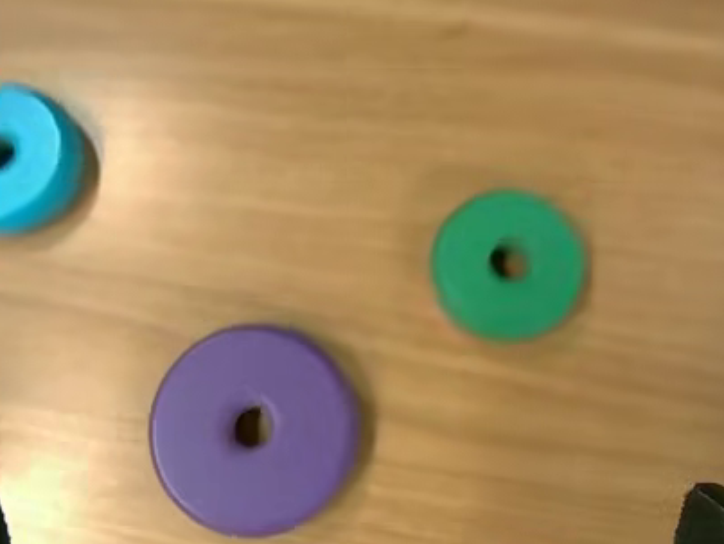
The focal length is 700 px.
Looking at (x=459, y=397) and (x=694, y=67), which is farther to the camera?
(x=694, y=67)

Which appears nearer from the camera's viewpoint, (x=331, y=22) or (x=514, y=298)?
(x=514, y=298)

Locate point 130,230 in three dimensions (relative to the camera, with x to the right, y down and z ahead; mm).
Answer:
(-97, -17, 287)

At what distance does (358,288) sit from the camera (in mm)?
282

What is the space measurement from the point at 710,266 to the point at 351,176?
5.90 inches

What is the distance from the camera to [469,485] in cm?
26.6

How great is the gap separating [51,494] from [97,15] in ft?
0.680

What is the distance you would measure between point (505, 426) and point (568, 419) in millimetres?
24

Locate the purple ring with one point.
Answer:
(254, 428)

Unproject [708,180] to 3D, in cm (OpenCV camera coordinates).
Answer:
(14.3, -3.8, 29.3)

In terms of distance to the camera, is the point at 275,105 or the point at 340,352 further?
the point at 275,105

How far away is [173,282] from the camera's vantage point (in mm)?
283

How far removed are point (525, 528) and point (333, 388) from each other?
90 millimetres

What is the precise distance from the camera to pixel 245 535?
245 millimetres

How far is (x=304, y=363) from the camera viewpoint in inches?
10.06

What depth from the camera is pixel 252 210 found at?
289 mm

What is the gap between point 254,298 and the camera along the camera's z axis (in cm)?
28.1

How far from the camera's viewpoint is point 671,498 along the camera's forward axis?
0.871 ft
